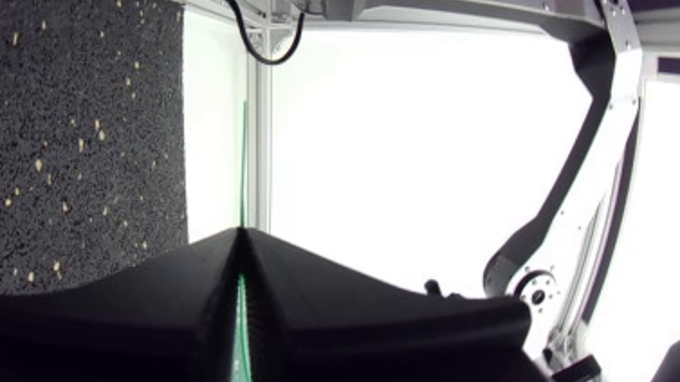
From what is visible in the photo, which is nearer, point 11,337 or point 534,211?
point 11,337

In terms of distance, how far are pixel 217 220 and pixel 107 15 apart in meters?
0.379

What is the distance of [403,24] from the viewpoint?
0.665m

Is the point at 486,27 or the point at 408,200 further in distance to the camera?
the point at 408,200

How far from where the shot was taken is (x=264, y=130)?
71.4 cm

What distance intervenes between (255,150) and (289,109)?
0.099 metres

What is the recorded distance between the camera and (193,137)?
42.6 cm

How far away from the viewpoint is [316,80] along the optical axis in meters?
0.719

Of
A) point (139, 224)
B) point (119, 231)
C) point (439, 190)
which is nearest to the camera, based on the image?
point (119, 231)

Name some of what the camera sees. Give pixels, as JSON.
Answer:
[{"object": "tie", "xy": [240, 296]}]

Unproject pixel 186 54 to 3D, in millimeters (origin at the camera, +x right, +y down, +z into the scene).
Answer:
(-155, -139, 382)

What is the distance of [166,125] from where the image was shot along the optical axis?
31.4cm

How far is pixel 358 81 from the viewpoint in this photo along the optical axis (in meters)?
0.721

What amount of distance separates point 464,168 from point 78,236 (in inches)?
27.50

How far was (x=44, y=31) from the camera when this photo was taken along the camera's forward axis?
14.6 cm

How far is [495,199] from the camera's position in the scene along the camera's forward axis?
794 mm

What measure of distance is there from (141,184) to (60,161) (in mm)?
103

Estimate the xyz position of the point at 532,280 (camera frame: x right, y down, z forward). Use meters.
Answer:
(0.157, 0.075, 0.299)
